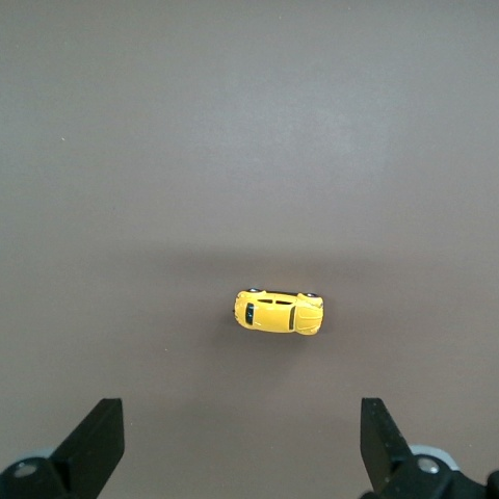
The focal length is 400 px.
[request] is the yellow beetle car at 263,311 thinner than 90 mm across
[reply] Yep
